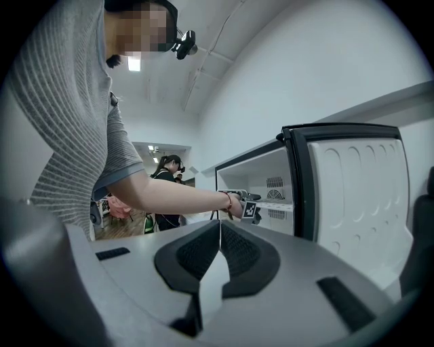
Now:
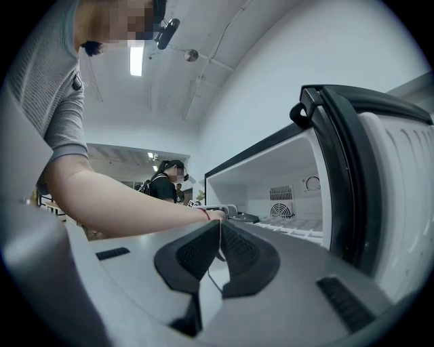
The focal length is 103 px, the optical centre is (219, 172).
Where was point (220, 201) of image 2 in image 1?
[228, 187]
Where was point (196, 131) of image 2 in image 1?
[196, 122]
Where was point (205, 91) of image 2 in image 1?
[205, 82]
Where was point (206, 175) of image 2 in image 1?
[217, 168]
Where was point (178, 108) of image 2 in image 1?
[177, 99]
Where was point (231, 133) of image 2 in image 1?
[232, 125]
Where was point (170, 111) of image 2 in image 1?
[169, 103]
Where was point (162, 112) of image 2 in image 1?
[161, 105]
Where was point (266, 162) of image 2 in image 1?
[263, 161]
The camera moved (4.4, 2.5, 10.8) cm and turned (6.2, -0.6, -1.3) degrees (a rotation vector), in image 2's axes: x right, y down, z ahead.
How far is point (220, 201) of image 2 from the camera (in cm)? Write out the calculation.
In image 1: (228, 187)
Lens distortion: small
Corrected for the turn = (228, 187) rotated by (-6.2, 0.6, 1.3) degrees = (229, 199)
Disparity in x = 229 - 220 = 9 px, too small to triangulate
Depth ≈ 41.7 cm
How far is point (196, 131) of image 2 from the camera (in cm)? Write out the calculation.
In image 1: (196, 122)
Lens distortion: small
Corrected for the turn = (196, 122) rotated by (-6.2, 0.6, 1.3) degrees = (199, 135)
Disparity in y = 135 - 131 = 4 px, too small to triangulate
Depth ≈ 251.4 cm
